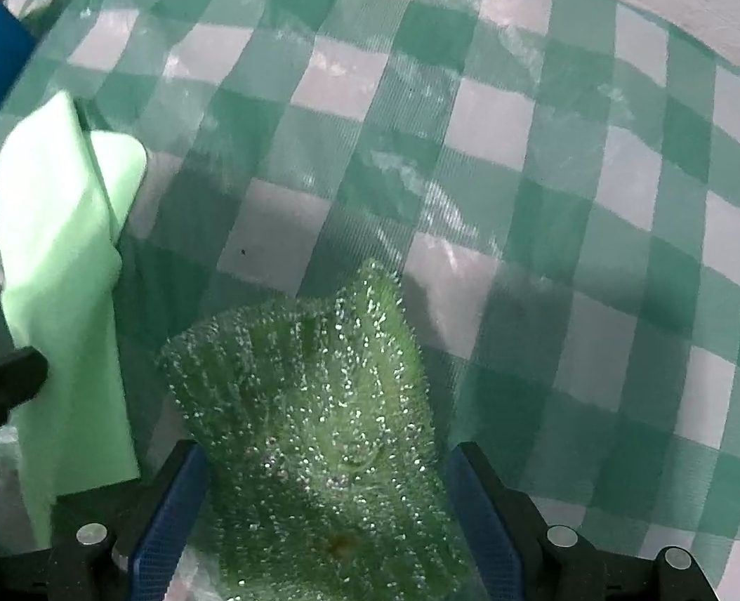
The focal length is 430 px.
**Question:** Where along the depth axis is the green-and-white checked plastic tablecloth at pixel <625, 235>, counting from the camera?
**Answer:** It's 13.9 cm away.

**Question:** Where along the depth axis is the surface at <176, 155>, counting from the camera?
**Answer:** It's 14.3 cm away.

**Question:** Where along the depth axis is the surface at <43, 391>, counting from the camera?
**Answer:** It's 11.2 cm away.

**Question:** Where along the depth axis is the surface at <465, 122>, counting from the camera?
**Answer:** It's 14.7 cm away.

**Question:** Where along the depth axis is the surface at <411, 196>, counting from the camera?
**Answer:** It's 14.3 cm away.

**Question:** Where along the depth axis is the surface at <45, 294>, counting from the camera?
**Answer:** It's 11.9 cm away.

